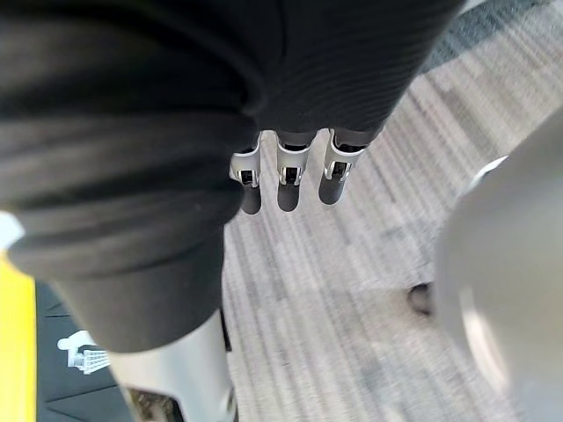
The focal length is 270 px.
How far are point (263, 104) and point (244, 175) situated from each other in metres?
0.079

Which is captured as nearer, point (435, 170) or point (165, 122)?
point (165, 122)

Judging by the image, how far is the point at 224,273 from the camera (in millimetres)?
718

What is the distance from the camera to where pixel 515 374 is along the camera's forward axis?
0.163 meters

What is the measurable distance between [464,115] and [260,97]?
0.654m

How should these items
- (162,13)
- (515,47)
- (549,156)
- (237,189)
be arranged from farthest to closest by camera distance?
(515,47) → (549,156) → (237,189) → (162,13)

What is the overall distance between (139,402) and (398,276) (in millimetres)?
553

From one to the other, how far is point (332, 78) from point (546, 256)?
0.163 m

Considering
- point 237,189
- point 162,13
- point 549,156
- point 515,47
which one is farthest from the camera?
point 515,47

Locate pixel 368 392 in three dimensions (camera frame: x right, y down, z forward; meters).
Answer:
(0.187, 0.334, 0.517)

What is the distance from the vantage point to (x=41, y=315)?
386 millimetres

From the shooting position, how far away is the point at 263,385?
60.9cm

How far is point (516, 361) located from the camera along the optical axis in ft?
0.528

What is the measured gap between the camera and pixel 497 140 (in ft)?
1.669

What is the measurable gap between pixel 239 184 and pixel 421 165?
1.964ft

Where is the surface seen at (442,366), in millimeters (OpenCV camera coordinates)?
(307, 260, 475)

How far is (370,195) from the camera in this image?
592 millimetres

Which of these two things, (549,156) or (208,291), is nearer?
(208,291)

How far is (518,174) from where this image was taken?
151 millimetres

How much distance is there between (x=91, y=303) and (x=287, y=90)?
2.57 inches

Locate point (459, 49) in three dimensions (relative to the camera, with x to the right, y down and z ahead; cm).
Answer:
(41.0, -37.8, 57.3)

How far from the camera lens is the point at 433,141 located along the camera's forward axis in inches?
22.02

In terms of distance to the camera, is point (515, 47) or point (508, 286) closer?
point (508, 286)
